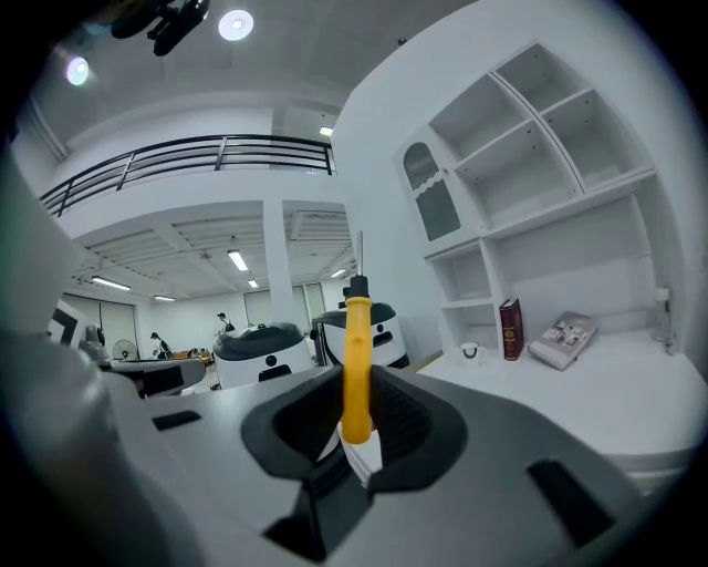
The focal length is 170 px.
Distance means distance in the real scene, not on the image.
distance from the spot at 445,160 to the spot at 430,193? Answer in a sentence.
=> My estimate is 17.1 cm.
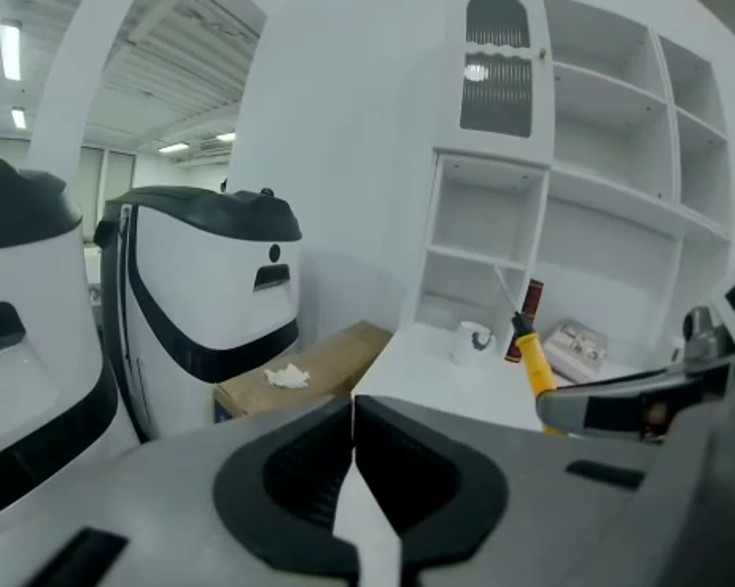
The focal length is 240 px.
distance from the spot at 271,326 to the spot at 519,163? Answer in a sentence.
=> My estimate is 85.5 cm.
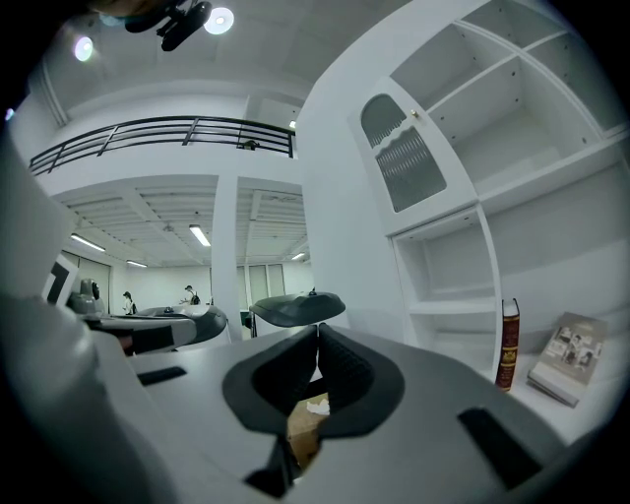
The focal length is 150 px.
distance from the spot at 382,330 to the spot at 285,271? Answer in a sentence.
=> My estimate is 463.6 cm.
